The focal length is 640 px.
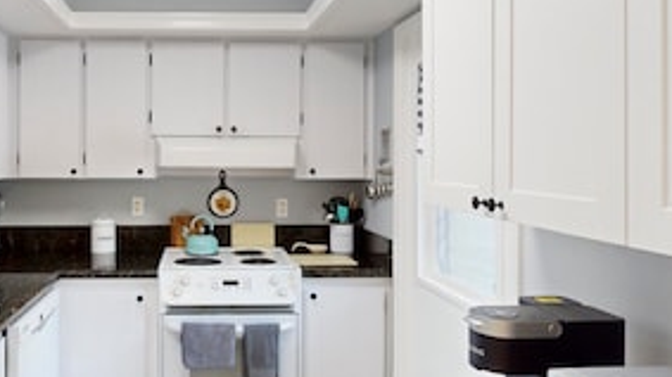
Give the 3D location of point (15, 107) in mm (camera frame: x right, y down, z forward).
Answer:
(-1792, -447, 3256)

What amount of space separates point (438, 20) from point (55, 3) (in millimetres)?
1865

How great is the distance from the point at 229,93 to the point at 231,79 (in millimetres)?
82

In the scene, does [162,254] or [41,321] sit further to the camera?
[162,254]

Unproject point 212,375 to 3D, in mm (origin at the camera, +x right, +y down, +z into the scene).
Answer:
(-646, 947, 3207)

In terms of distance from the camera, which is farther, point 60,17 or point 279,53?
point 279,53

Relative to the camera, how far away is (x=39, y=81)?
3.29m

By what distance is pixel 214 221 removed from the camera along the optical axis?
12.4 feet

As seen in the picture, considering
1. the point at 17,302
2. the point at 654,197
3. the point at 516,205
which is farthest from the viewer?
the point at 17,302

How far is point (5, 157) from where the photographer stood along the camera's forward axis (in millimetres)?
3149

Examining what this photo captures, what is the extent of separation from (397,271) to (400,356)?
43cm

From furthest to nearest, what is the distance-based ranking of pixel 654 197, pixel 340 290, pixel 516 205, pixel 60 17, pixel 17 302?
pixel 340 290 > pixel 60 17 > pixel 17 302 > pixel 516 205 > pixel 654 197

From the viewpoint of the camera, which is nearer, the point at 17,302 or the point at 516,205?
the point at 516,205

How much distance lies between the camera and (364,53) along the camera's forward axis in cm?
370

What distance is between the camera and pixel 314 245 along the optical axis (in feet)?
12.8

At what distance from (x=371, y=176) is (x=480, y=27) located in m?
2.14

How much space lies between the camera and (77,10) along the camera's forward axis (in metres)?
3.27

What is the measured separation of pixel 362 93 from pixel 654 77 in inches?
105

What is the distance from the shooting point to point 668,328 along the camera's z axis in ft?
4.92

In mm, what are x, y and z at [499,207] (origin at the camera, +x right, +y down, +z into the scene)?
(353, 39, 1558)

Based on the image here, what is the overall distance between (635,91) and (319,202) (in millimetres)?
2926

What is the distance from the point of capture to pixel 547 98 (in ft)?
4.44

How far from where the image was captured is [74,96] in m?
3.34
